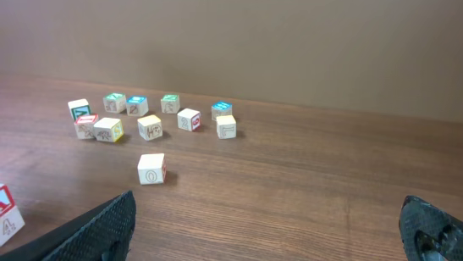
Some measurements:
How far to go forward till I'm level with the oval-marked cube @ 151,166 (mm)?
222 mm
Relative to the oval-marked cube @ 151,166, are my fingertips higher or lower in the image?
lower
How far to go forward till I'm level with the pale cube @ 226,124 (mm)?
352 mm
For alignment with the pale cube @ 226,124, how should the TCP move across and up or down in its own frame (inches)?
left 3.0 in, down 6.1 in
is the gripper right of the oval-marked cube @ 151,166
yes
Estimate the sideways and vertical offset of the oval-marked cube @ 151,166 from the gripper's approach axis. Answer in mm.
left 155 mm, down 148 mm
